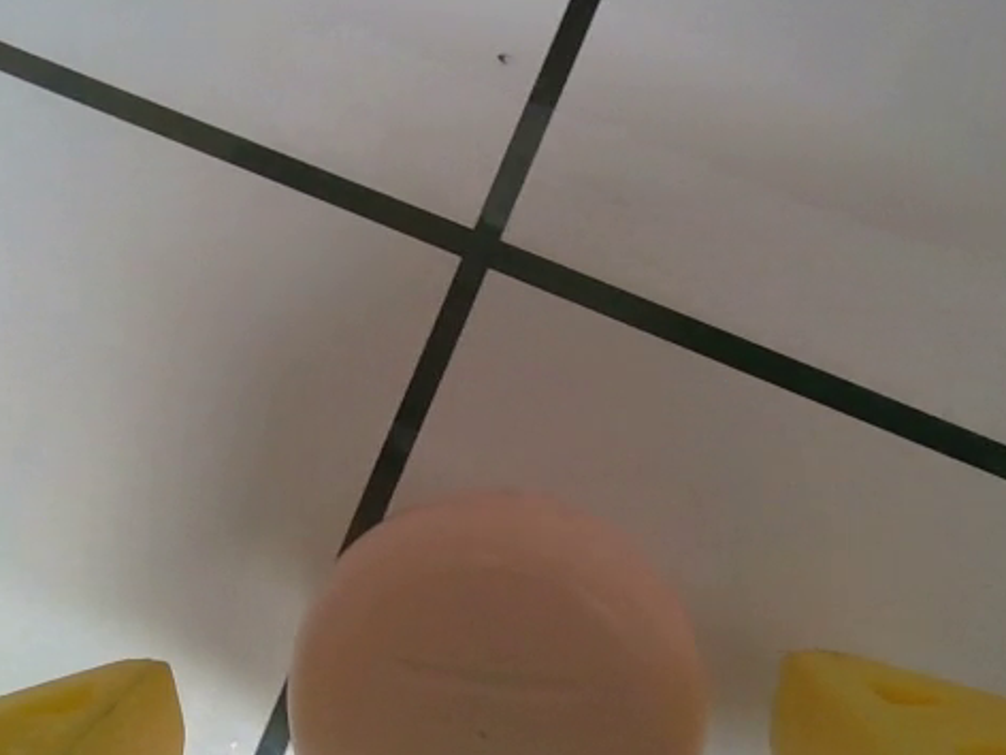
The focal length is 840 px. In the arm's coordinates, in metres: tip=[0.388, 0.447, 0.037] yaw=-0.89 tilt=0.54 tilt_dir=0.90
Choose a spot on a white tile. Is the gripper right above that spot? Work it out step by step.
White tile: at (320, 11)
Going straight down, the gripper lands at: (475, 696)
Gap right in the image ~ -0.021 m
Gap up in the image ~ 0.089 m
Image right, in the arm's axes = (cos(yaw), sin(yaw)) = (cos(-0.89), sin(-0.89)) = (0.629, -0.777)
Image up, in the arm's axes = (-sin(yaw), cos(yaw)) = (0.777, 0.629)
Move = gap right * image right + gap up * image up = -0.021 * (0.629, -0.777) + 0.089 * (0.777, 0.629) = (0.056, 0.072) m
Target = tip + move = (0.388, 0.447) + (0.056, 0.072) = (0.444, 0.519) m
Distance to move = sqrt(0.056**2 + 0.072**2) = 0.091 m
Lined up (within 0.02 m)? 0.091 >= 0.02, so no
